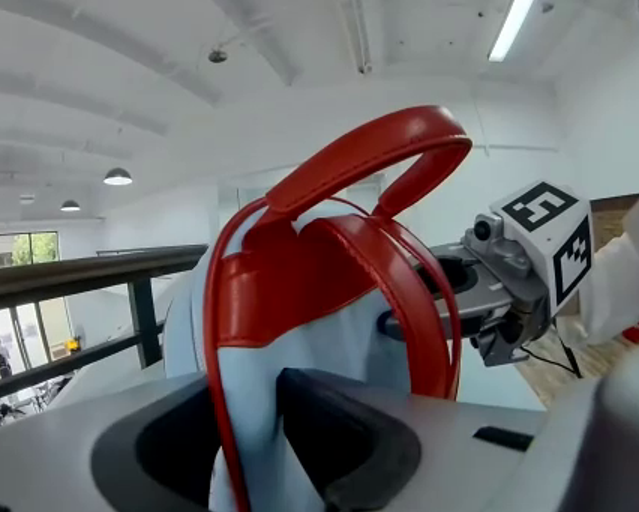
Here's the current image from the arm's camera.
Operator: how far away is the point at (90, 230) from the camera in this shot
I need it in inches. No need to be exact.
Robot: 199in.
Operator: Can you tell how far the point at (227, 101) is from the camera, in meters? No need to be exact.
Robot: 3.87m.
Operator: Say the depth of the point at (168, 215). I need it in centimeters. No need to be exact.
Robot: 488cm.
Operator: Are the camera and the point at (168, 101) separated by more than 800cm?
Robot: Nope.
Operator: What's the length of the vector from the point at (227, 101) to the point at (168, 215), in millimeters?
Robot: 3152mm.
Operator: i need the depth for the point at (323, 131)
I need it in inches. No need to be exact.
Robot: 147in.
